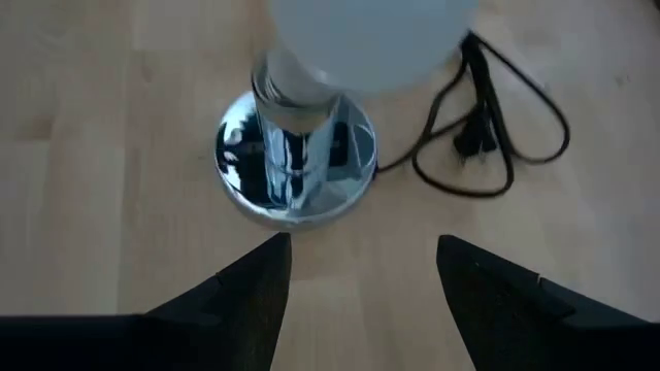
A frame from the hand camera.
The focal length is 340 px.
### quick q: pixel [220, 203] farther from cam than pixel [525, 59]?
No

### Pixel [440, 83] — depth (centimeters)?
26.4 centimeters

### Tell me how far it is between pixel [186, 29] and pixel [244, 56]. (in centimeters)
5.2 centimeters

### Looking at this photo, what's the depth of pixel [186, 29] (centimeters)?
25.6 centimeters

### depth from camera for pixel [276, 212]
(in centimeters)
19.6 centimeters

